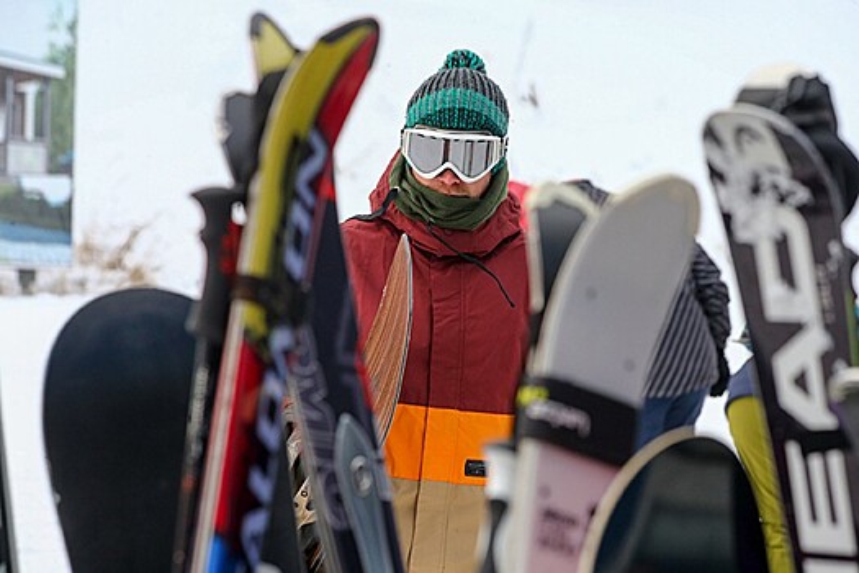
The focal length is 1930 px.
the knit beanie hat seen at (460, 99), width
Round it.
Approx. 0.2 m

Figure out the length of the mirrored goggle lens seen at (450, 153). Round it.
Approx. 0.2 m

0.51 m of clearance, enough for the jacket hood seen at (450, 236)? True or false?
True

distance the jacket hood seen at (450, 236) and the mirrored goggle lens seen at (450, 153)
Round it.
Approx. 0.2 m

